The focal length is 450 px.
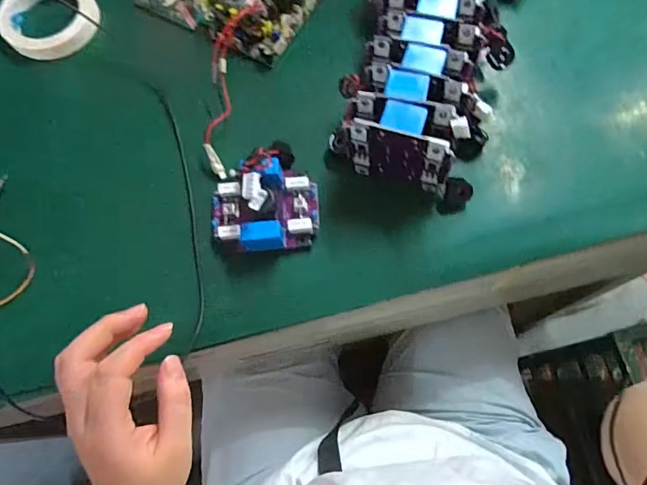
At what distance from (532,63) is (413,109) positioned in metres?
0.214

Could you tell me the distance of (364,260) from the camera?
437 mm

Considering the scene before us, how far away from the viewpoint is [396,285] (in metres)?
0.446

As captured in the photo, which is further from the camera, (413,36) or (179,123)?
(179,123)

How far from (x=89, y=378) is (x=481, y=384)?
0.442m

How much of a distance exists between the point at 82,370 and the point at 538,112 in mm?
474

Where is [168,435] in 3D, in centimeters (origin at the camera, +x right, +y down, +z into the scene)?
(-9.7, 12.4, 29.6)

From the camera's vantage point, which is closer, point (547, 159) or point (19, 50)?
point (547, 159)

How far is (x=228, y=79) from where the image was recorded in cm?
50.4

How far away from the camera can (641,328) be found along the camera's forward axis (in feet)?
1.884

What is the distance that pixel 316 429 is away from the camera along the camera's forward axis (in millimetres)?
555

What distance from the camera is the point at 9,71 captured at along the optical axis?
562mm

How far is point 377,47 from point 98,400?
14.16 inches

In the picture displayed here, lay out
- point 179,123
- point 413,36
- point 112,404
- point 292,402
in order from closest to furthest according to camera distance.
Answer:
point 112,404
point 413,36
point 179,123
point 292,402

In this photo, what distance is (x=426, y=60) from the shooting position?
40.9 centimetres

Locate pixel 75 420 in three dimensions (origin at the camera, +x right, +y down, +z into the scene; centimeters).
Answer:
(-14.5, 10.7, 28.1)

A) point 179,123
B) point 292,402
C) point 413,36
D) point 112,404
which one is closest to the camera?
point 112,404

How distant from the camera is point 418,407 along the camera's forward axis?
21.96 inches

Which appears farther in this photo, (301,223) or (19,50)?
(19,50)

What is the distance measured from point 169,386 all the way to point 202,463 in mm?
322

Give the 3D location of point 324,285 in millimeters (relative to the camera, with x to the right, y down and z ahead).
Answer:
(4, 42, 435)

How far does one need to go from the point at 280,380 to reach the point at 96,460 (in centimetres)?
30.1

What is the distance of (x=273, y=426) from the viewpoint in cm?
55.1
